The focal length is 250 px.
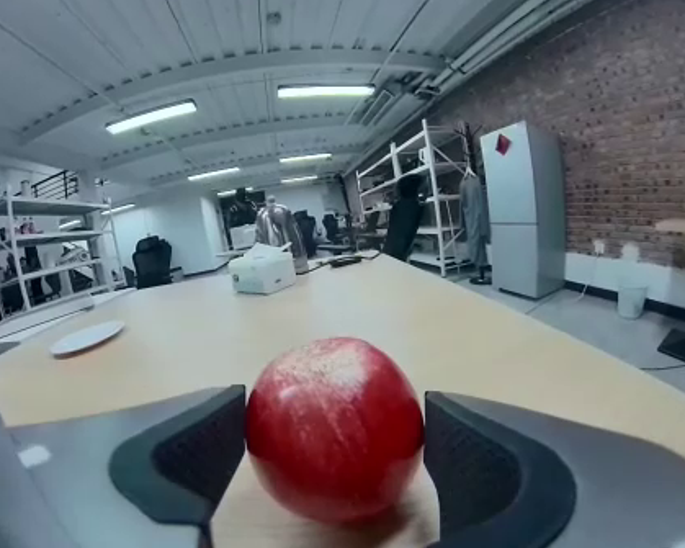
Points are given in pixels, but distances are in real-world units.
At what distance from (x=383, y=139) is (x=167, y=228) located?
511.8 centimetres

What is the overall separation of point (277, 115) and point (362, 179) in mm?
2076

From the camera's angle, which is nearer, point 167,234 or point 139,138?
point 139,138

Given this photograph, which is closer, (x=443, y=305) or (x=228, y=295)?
(x=443, y=305)

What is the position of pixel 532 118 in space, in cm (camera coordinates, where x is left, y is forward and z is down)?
(-193.5, 191.8, -156.7)

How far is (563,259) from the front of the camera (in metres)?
1.93

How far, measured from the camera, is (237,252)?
251.1cm

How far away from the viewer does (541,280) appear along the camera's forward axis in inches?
72.73

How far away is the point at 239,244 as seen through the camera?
2593mm

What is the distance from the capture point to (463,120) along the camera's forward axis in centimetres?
282.6

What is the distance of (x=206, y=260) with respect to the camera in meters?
5.13

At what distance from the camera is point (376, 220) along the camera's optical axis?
13.153 feet

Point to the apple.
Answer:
(335,427)

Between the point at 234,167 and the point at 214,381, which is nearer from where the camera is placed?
the point at 214,381

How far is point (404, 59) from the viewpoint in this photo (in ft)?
7.88

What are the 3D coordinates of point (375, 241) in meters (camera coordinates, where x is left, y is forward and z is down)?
(-0.574, 4.299, -0.574)

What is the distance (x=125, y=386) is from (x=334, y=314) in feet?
0.90

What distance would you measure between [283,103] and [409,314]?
4.19 meters
